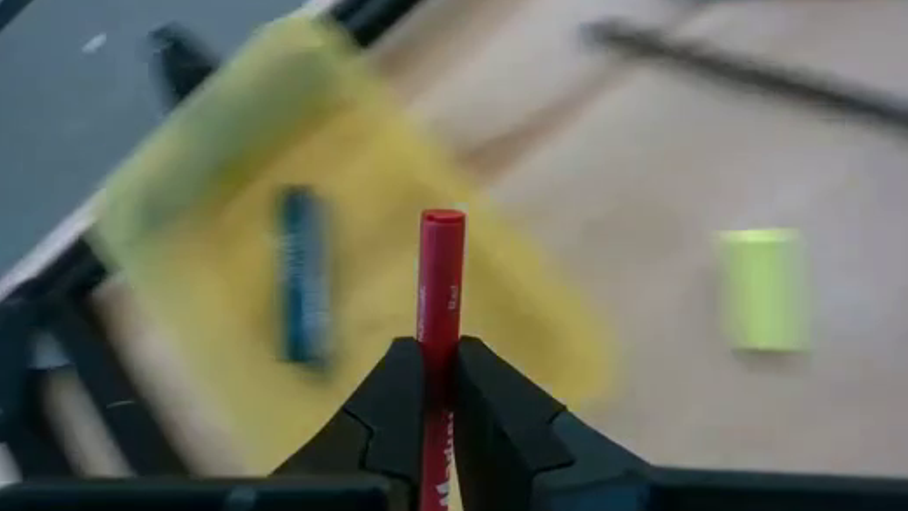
> Need to know the nearer one: the yellow eraser at (762, 253) or the red crayon at (441, 222).
[1] the red crayon
[2] the yellow eraser
1
> Estimate the actual length of the yellow eraser at (762, 253).
[1] 0.086 m
[2] 0.148 m
[3] 0.257 m
[4] 0.049 m
4
> So how far is the red crayon at (441, 222) from the yellow eraser at (762, 253)?
[1] 0.202 m
[2] 0.101 m
1
